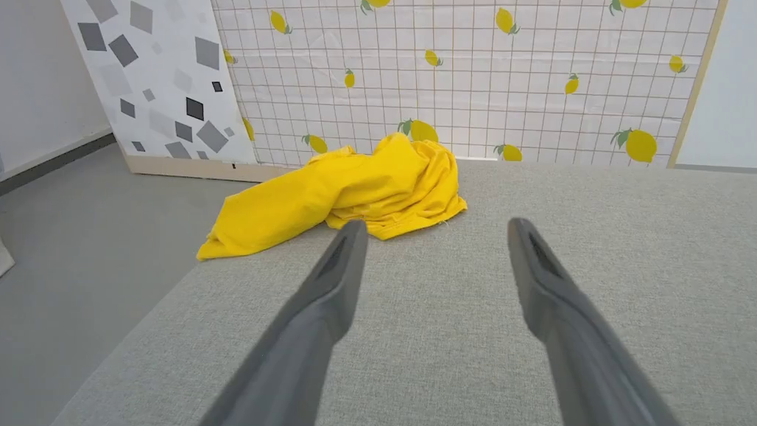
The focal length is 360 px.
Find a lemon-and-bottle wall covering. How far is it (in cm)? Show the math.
Pixel: (510, 54)
Opposite edges: (228, 59), (700, 59)
Size in the image = 700 − 228 = 472 px
True size ≈ 121.0 cm
Distance from the camera = focal length × true size ÷ size in the image = 360 × 121.0 ÷ 472 = 92.3 cm
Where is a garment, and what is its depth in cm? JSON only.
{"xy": [389, 187], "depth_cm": 34.8}
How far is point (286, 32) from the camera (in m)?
0.94
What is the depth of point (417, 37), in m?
0.89
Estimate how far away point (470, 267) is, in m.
0.31
